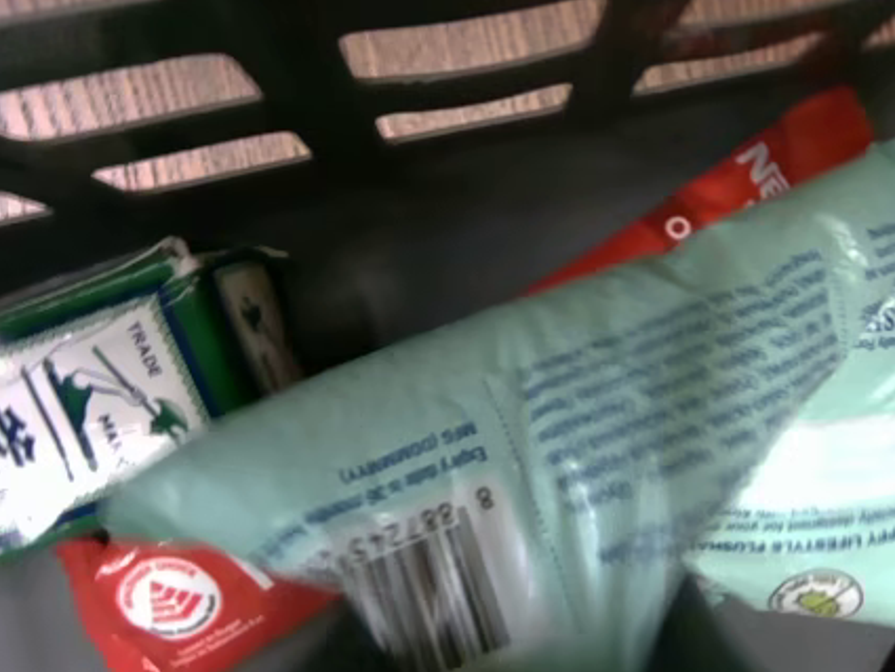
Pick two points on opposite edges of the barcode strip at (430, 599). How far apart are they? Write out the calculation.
Physical size ≈ 1.3 cm
Opposite edges: (369, 626), (487, 575)
Apparent size = √((487 − 369)² + (626 − 575)²) = 129 px
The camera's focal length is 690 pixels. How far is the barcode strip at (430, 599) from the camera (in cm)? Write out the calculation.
Distance from the camera = focal length × physical size / apparent size = 690 × 1.3 / 129 = 7.0 cm
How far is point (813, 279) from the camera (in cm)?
8.3
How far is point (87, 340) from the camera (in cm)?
8.7
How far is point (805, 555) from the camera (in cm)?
8.5
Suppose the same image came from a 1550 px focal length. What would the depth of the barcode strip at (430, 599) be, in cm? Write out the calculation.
Distance from the camera = focal length × physical size / apparent size = 1550 × 1.3 / 129 = 15.6 cm
